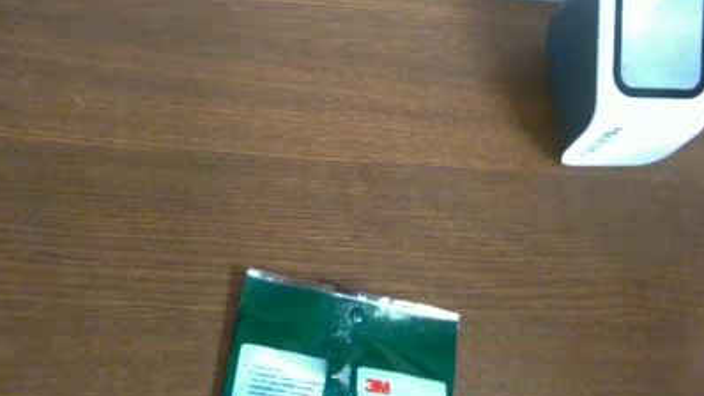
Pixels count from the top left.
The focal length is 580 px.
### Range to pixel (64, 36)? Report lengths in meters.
about 0.368m

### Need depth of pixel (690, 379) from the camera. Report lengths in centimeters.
about 40.3cm

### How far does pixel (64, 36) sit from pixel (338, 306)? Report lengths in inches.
about 9.8in

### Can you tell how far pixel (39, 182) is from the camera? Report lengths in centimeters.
about 33.3cm

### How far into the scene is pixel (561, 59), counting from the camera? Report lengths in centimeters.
about 43.6cm

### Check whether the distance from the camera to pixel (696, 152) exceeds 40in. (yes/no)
no

